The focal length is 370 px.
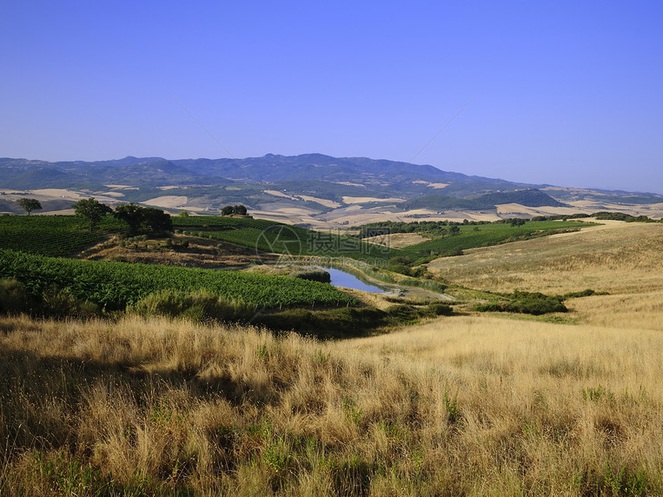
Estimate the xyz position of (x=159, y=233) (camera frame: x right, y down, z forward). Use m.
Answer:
(-26.12, -2.25, 56.14)

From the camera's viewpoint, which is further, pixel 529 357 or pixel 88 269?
pixel 88 269

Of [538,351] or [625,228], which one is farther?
[625,228]

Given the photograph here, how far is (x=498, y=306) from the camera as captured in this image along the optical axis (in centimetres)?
3368

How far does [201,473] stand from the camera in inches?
131

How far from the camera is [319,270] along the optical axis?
160 ft

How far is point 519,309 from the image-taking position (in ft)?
109

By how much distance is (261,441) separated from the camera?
4.01 metres

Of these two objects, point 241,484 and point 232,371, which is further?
point 232,371

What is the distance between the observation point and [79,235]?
50992 millimetres

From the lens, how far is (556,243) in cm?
6758

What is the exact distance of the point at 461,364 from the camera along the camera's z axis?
915 centimetres

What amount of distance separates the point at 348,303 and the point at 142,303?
1830 cm

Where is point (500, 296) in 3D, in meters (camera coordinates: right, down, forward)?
(18.73, 5.38, 41.73)

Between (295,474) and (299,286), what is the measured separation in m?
30.6

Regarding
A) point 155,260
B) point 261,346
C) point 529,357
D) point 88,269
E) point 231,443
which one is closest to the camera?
point 231,443

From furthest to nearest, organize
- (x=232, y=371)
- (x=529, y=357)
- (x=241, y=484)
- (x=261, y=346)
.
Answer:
(x=529, y=357) > (x=261, y=346) > (x=232, y=371) > (x=241, y=484)

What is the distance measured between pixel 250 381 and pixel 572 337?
43.2ft

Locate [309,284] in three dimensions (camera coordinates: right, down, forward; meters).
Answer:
(-2.13, 3.54, 36.21)

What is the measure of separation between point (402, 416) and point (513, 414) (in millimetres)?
1421

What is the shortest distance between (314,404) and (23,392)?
3514 mm

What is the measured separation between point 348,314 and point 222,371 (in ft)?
63.0

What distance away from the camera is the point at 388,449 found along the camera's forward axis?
393 cm
